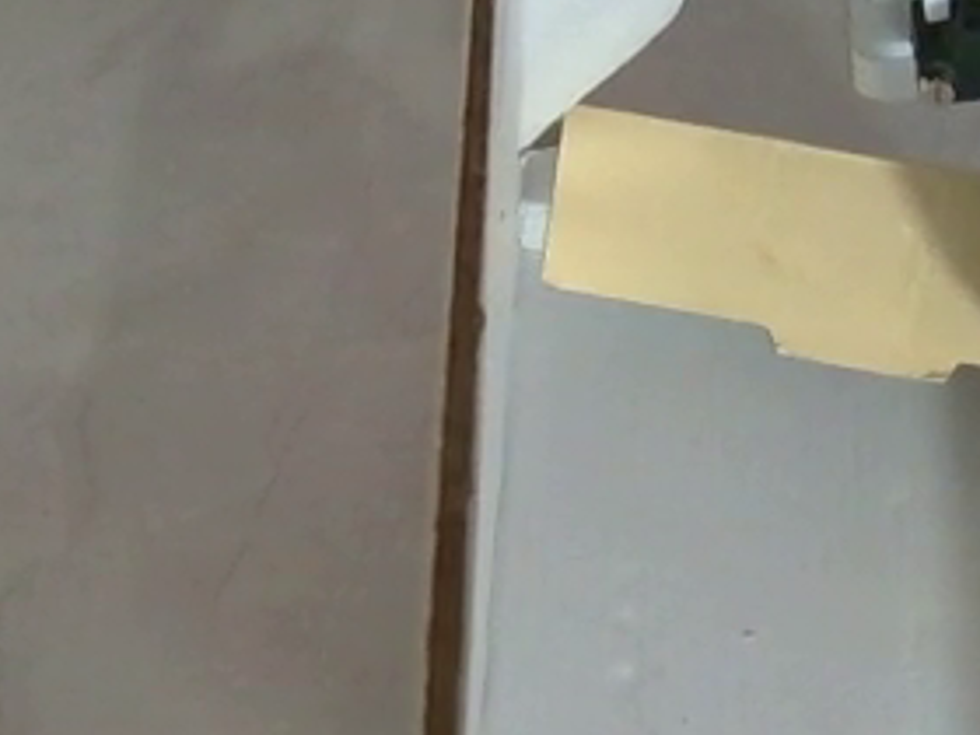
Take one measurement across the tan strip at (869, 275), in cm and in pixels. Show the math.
Real span ≈ 4.1 cm
Opposite edges: (854, 369), (889, 162)
Apparent span = √((889 − 854)² + (369 − 162)²) = 210 px
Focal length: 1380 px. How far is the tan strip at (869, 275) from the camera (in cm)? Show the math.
Depth = focal length × real span ÷ apparent span = 1380 × 4.1 ÷ 210 = 26.9 cm
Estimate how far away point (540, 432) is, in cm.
33.2
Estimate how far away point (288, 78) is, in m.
0.43
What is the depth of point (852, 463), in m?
0.32
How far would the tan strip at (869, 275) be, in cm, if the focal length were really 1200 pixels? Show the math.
Depth = focal length × real span ÷ apparent span = 1200 × 4.1 ÷ 210 = 23.4 cm
